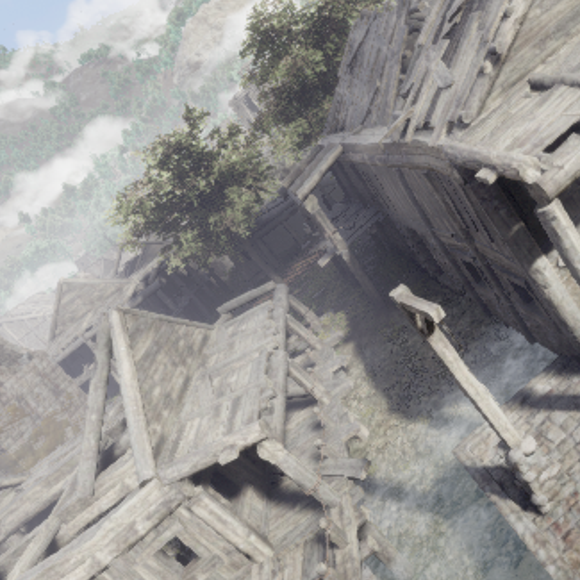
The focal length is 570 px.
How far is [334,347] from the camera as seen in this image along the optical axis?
22.0 metres

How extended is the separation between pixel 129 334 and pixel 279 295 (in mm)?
7350

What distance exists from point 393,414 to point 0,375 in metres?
22.3

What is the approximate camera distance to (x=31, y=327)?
67.9 m

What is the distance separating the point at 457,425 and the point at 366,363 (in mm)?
5322

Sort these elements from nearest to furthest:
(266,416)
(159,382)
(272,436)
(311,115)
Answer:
1. (272,436)
2. (266,416)
3. (159,382)
4. (311,115)

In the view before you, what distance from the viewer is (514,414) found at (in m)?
12.8

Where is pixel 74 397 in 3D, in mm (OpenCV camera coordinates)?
(-11861, 5739, 34158)

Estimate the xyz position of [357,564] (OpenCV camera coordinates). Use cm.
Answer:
(136, 515, 1145)

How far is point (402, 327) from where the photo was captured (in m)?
20.5

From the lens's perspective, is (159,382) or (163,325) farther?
(163,325)

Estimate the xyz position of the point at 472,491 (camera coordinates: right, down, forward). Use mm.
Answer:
(4383, 4709, 13813)

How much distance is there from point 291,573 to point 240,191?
1993 cm

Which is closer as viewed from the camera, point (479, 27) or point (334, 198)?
point (479, 27)

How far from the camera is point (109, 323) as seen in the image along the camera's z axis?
53.1 ft

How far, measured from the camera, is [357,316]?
2200cm

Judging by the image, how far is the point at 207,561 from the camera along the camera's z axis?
44.5ft

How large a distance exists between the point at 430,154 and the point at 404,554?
9346 mm

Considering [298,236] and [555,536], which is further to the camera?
[298,236]

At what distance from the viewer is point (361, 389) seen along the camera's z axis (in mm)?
19652

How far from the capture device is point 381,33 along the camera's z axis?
1918 centimetres

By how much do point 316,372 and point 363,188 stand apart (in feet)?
23.3

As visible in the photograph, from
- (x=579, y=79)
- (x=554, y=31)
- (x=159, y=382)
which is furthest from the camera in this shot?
(x=159, y=382)
